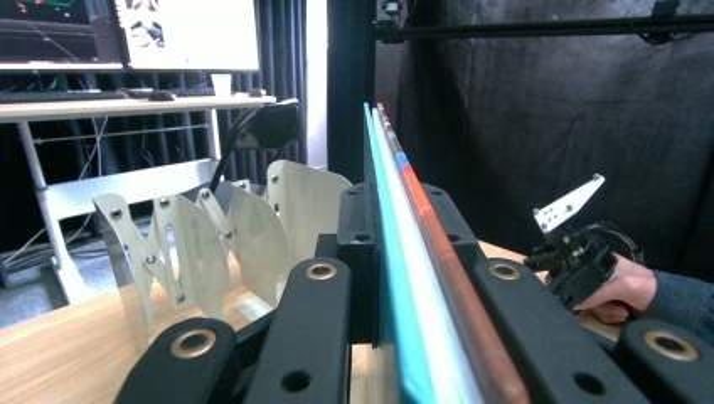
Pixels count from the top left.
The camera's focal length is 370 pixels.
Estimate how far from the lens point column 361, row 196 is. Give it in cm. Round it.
around 11 centimeters
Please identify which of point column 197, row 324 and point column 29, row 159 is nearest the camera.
point column 197, row 324
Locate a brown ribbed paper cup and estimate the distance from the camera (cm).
no brown ribbed paper cup in view
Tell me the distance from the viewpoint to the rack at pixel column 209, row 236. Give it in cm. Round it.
around 34 centimeters
